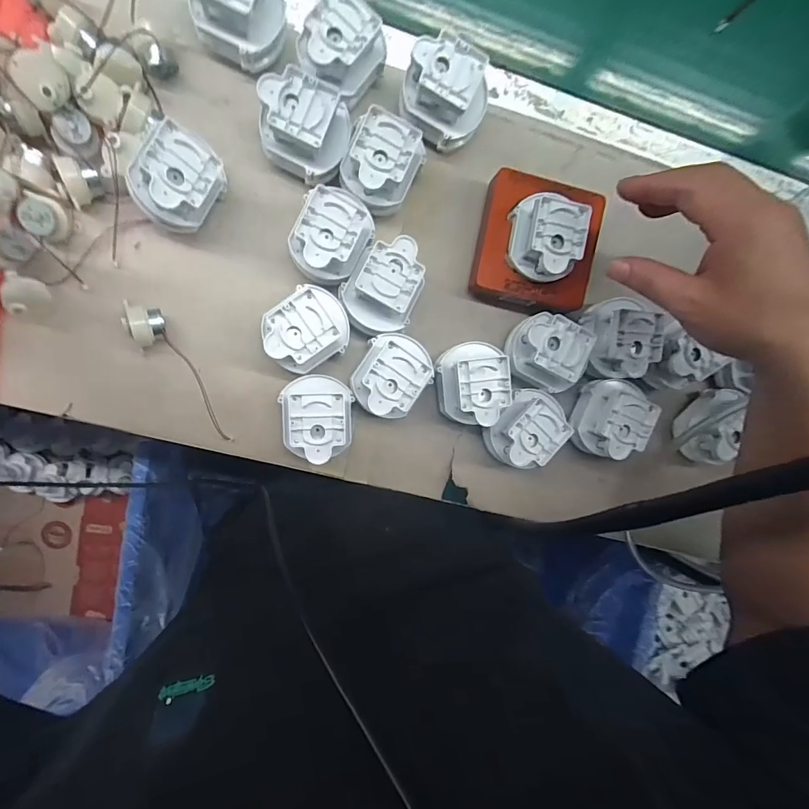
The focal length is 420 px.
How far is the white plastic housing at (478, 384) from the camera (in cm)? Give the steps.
Endpoints: (473, 341), (473, 425)
True size ≈ 7.3 cm
Apparent size = 425 - 341 = 84 px
Depth = focal length * true size / apparent size = 420 * 7.3 / 84 = 36.5 cm
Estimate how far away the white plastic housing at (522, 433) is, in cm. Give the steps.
Endpoints: (554, 397), (501, 463)
True size ≈ 7.6 cm
Apparent size = sqrt((554 - 501)^2 + (463 - 397)^2) = 85 px
Depth = focal length * true size / apparent size = 420 * 7.6 / 85 = 37.6 cm
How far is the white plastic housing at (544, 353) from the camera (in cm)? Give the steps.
Endpoints: (511, 330), (585, 371)
True size ≈ 7.4 cm
Apparent size = sqrt((585 - 511)^2 + (371 - 330)^2) = 85 px
Depth = focal length * true size / apparent size = 420 * 7.4 / 85 = 36.6 cm
